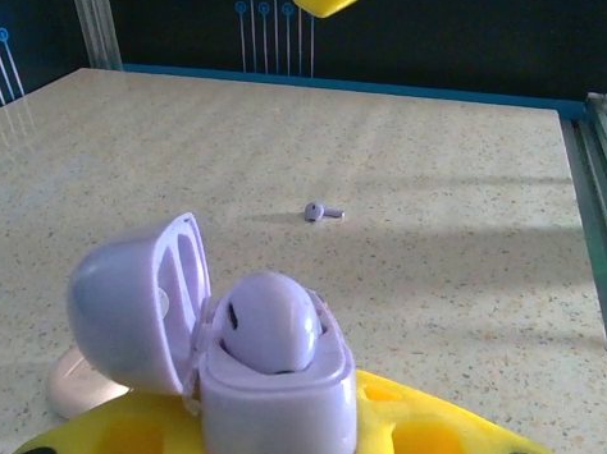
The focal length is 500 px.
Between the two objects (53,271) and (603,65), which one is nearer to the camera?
(53,271)

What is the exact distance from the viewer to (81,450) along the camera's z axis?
2.39 inches

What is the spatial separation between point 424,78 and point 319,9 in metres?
0.553

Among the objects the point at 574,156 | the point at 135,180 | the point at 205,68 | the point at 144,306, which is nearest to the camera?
the point at 144,306

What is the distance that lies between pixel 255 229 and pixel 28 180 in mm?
254

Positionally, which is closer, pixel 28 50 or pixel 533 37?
pixel 533 37

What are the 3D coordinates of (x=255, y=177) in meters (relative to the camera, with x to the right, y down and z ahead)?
(-0.047, -0.049, 0.487)

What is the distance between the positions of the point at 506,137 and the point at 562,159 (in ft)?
0.212

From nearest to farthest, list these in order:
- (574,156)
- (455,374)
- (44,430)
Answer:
(44,430)
(455,374)
(574,156)

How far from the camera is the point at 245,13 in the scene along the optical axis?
0.720 meters

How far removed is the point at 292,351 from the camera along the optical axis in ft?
0.200

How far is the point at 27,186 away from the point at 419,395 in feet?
1.646

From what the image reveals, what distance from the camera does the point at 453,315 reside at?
0.335 meters

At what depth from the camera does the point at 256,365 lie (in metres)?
0.061

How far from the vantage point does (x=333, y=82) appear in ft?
2.390

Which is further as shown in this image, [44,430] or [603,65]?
[603,65]

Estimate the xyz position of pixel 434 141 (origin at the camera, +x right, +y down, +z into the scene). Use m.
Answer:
(0.141, -0.093, 0.546)

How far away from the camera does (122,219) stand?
16.94 inches

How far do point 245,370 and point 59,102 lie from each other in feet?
2.339

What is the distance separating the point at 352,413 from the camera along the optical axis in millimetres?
61

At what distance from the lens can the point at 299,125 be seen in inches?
23.02

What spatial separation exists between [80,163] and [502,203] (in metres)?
0.421

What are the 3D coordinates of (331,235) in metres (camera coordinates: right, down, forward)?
(0.022, 0.007, 0.408)
